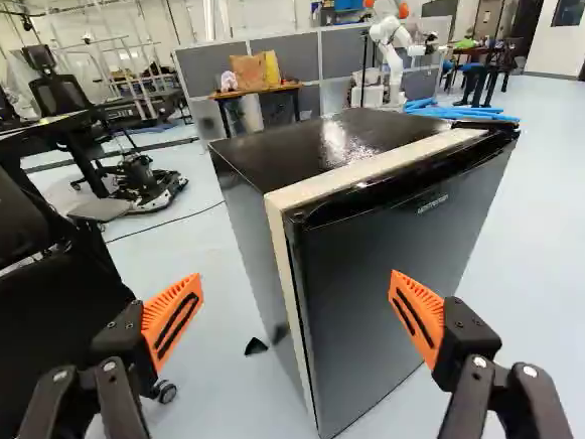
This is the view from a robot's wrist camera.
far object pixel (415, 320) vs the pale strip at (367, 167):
the pale strip at (367, 167)
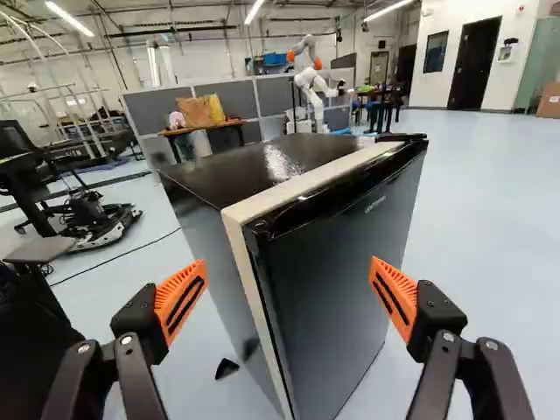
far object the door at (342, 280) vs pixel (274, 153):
pixel (274, 153)
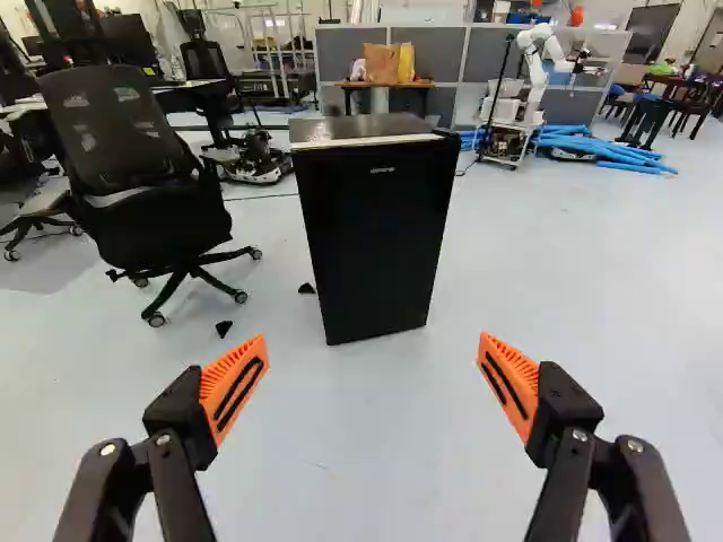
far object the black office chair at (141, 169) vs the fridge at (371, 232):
the black office chair
